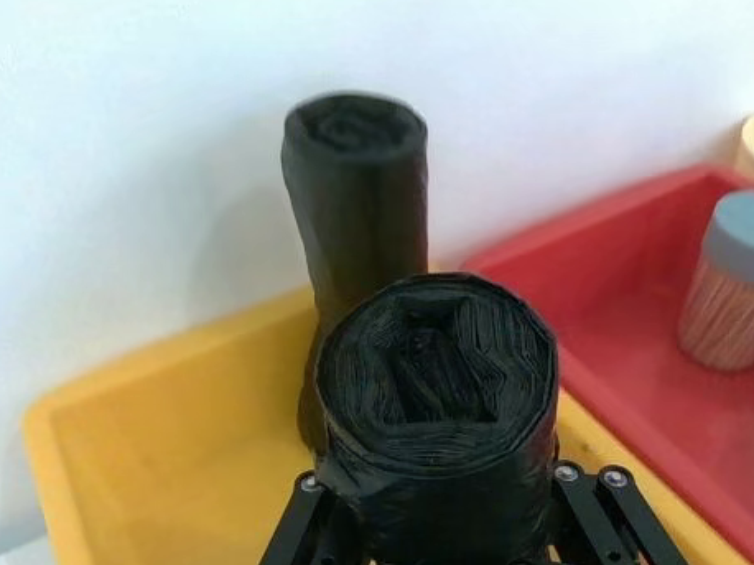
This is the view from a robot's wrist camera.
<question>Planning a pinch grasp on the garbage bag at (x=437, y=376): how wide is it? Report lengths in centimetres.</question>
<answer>3.9</answer>
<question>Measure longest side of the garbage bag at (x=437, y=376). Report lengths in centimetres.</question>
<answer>5.5</answer>
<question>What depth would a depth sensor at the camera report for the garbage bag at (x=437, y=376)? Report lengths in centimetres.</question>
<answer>11.8</answer>
